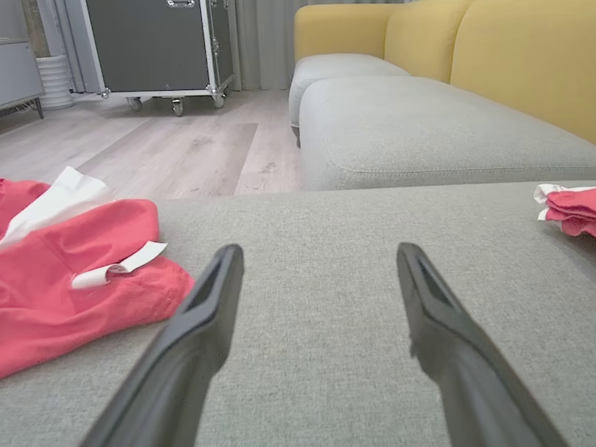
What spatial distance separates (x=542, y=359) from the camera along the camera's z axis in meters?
0.214

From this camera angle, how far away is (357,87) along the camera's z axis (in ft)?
3.945

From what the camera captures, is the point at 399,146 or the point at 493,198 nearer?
the point at 493,198

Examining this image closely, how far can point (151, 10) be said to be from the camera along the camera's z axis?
2.325 m

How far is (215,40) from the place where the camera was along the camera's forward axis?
100.35 inches

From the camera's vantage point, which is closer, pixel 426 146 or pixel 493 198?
pixel 493 198

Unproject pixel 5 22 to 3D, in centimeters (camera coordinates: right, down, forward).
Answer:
(-203.5, -139.8, 274.3)

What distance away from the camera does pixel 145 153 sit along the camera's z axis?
6.176 ft

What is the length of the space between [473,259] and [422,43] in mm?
1841

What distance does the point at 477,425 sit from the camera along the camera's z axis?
0.060 metres

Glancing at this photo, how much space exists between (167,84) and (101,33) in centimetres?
45.7

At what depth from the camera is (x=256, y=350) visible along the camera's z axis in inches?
9.10

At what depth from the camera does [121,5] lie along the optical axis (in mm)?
2307

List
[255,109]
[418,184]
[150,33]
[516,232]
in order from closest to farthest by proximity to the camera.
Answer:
1. [516,232]
2. [418,184]
3. [150,33]
4. [255,109]

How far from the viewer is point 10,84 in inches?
91.78

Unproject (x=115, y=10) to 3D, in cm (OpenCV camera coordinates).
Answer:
(-106.9, -125.0, 232.2)

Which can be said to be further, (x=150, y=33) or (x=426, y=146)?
(x=150, y=33)

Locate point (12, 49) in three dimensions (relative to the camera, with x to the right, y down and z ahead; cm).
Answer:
(-168.6, -103.1, 234.1)

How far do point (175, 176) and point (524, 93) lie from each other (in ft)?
4.130

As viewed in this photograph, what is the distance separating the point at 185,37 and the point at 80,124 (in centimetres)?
84.7

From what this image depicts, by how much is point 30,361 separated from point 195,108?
2.779 m

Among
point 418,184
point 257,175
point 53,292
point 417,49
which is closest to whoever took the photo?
point 53,292

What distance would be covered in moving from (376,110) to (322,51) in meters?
2.034
